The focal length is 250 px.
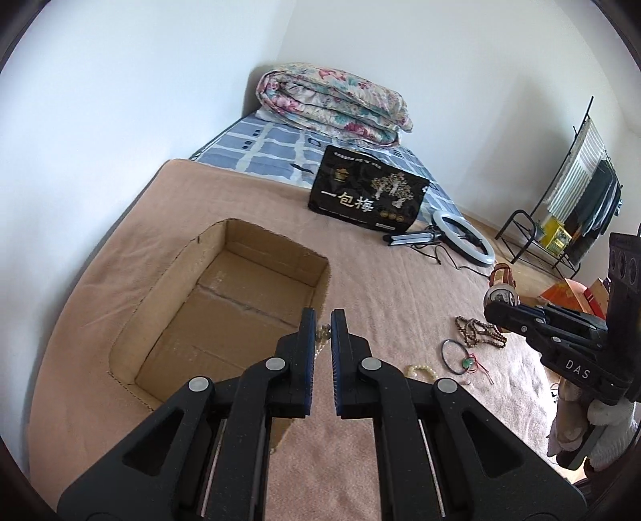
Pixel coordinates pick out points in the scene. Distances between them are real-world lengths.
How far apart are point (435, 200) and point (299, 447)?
0.982 metres

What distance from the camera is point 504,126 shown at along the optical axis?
1.351 meters

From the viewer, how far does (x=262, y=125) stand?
3.117 ft

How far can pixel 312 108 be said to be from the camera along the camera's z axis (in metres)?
0.978

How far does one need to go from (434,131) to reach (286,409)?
1.865 meters

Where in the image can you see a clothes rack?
[577,200]

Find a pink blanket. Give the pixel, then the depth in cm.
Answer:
(381, 273), 45.4 cm

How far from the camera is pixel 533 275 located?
5.273 feet

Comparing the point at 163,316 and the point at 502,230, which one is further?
the point at 502,230

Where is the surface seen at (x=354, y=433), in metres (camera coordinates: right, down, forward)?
(0.039, 0.210, 0.230)

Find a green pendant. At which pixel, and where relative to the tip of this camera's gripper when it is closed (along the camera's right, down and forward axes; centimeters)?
[466, 363], offset (25.2, 15.7, 21.5)

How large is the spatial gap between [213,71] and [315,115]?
56.9cm

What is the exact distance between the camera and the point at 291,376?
7.7 centimetres

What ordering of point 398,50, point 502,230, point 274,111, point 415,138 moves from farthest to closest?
point 502,230 → point 415,138 → point 398,50 → point 274,111

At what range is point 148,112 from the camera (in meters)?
0.321

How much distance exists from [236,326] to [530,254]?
108.81 inches

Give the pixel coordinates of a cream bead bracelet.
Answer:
(421, 371)

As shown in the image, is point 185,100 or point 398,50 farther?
point 398,50

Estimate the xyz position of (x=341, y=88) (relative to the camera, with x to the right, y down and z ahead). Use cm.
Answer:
(8.7, -71.0, 89.6)

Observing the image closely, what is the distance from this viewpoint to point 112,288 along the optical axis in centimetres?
24.5

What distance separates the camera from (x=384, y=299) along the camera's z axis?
1.332ft
